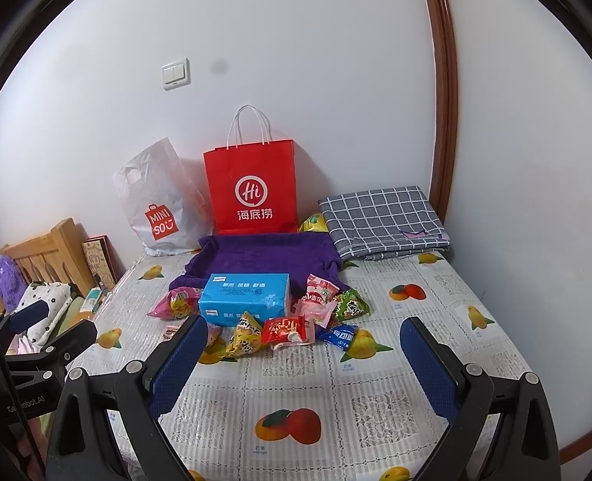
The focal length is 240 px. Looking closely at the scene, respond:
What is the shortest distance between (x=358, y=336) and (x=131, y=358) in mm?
410

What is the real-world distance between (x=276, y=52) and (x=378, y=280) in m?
0.649

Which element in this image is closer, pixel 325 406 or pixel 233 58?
pixel 325 406

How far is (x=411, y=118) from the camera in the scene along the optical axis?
0.597 m

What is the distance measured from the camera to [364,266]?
0.540 meters

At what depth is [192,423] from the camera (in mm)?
229

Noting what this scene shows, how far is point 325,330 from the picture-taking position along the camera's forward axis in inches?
14.41

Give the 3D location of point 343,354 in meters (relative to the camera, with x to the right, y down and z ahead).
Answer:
(0.072, 0.175, 0.334)

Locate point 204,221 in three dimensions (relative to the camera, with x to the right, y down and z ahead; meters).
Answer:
(-0.262, -0.055, 0.644)

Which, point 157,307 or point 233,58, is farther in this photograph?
point 233,58

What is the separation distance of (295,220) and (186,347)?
22.48 inches

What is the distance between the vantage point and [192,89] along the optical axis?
1.776 ft

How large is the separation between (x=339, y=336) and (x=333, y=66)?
0.661 m

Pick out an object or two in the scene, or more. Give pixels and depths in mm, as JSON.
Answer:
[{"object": "yellow packet", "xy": [245, 334], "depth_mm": 324}, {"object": "blue tissue pack", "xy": [245, 300], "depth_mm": 380}, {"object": "blue packet", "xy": [341, 336], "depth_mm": 350}, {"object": "fruit-print tablecloth", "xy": [292, 397], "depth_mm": 272}, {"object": "green packet", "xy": [351, 305], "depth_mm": 384}, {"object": "red packet", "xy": [286, 329], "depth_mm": 339}]

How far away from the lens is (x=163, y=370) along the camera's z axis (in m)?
0.066

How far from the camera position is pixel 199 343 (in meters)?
0.098

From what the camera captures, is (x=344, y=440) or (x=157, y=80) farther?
(x=157, y=80)

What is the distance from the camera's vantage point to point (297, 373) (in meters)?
0.307
